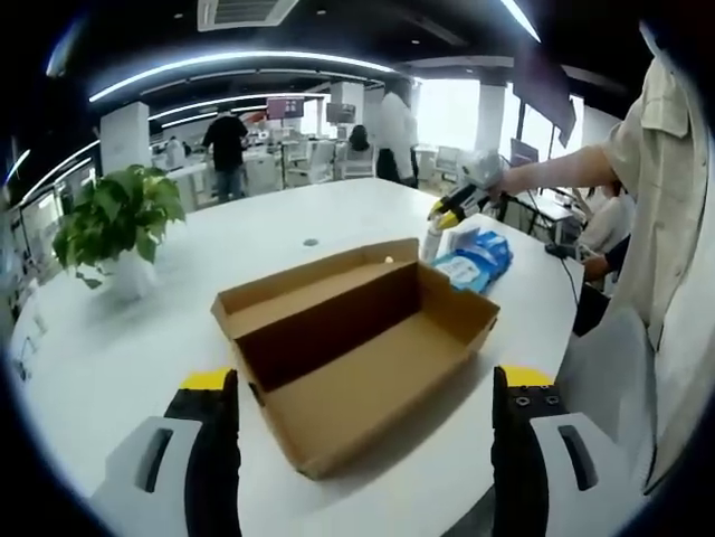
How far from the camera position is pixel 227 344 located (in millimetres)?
307

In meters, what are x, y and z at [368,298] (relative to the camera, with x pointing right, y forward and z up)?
(0.003, 0.324, -0.044)

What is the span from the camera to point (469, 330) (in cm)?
32.1

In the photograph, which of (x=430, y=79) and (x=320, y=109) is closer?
(x=430, y=79)

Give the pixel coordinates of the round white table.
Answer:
(134, 336)

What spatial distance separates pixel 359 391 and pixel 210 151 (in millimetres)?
2868

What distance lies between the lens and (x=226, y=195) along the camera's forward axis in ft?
7.68

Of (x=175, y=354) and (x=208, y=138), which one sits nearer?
(x=175, y=354)

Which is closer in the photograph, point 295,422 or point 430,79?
point 295,422

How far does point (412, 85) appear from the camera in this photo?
4.56 meters

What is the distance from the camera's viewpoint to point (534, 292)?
44.9 centimetres

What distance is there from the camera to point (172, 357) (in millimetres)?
261

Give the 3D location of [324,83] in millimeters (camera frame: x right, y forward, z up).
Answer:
(-1135, 4964, 4984)

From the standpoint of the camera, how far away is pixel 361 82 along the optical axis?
4.94m

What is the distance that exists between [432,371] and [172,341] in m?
0.42

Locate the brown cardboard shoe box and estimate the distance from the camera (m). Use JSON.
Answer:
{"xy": [374, 365], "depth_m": 0.301}

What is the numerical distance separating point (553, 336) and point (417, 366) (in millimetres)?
292

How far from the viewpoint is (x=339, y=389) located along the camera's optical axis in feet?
0.87

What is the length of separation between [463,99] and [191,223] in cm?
547.8
